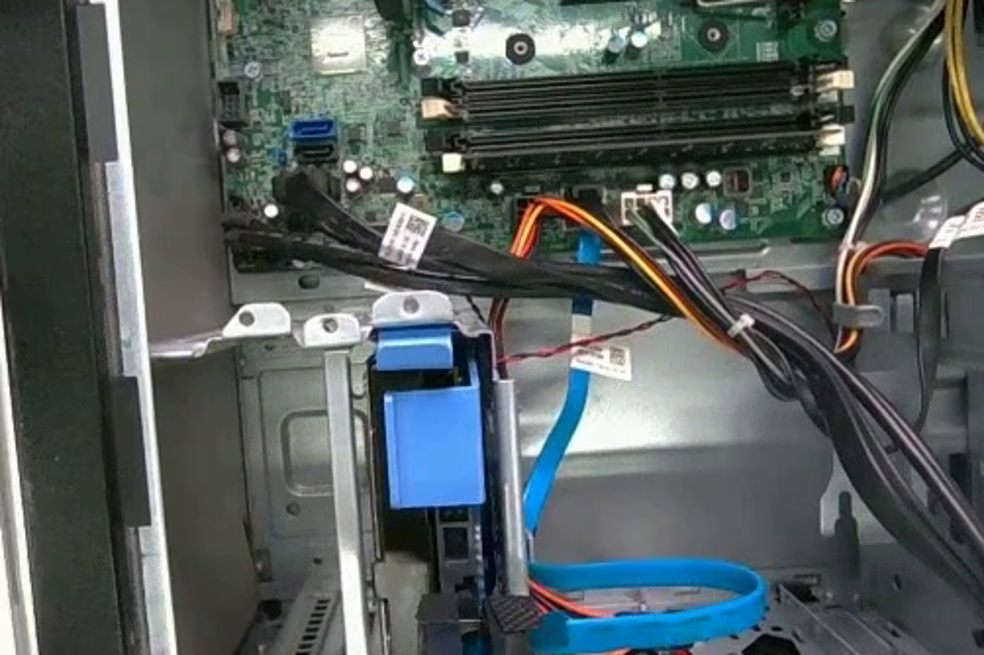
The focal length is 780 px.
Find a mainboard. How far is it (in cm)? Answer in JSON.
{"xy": [459, 34], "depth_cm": 30.4}
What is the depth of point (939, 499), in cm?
21.5
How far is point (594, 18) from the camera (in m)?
0.30
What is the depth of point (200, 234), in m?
0.27
